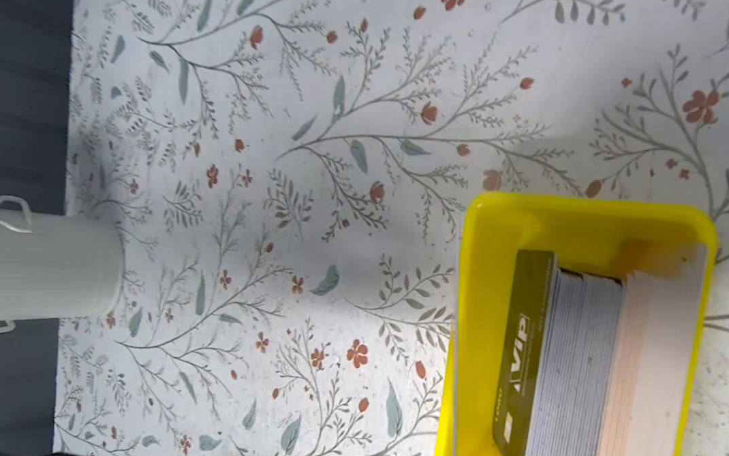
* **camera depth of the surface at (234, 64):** 394 mm.
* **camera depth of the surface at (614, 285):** 147 mm.
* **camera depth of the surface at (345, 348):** 292 mm.
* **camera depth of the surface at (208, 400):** 389 mm.
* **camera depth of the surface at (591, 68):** 202 mm.
